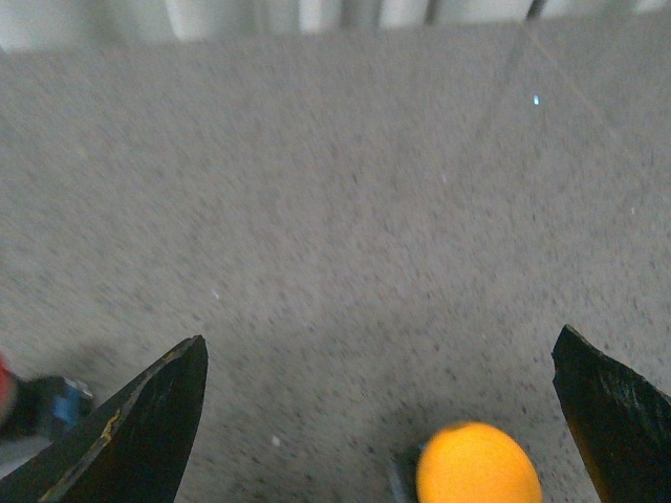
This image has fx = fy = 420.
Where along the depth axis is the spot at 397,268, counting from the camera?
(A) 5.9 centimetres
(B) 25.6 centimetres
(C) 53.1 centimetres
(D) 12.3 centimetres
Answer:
(B) 25.6 centimetres
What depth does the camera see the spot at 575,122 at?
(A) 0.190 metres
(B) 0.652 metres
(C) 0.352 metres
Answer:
(C) 0.352 metres
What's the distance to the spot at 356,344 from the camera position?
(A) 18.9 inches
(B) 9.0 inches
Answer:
(B) 9.0 inches
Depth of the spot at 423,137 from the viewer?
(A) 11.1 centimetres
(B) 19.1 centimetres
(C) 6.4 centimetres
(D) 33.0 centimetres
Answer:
(D) 33.0 centimetres
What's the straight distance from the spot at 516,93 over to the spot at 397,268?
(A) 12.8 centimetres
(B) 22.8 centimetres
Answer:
(B) 22.8 centimetres
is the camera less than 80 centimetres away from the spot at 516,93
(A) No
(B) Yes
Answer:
(B) Yes
